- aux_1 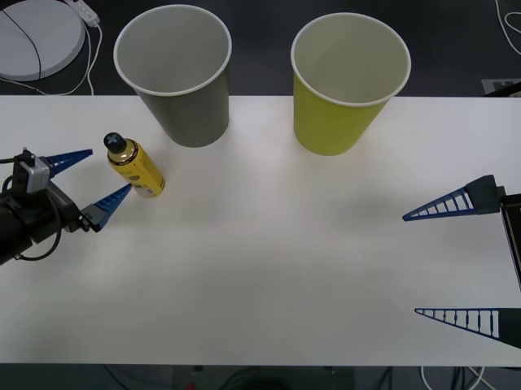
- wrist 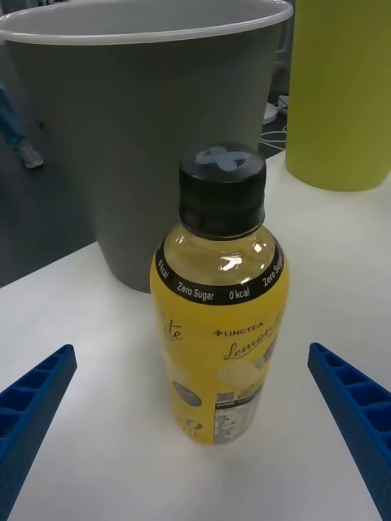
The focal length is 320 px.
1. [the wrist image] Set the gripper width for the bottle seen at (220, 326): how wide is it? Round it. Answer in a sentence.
To fit around the bottle seen at (220, 326), the fingers should spread 0.06 m.
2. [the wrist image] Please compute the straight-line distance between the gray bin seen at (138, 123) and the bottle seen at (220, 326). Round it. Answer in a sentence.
The direct distance between the gray bin seen at (138, 123) and the bottle seen at (220, 326) works out to 0.14 m.
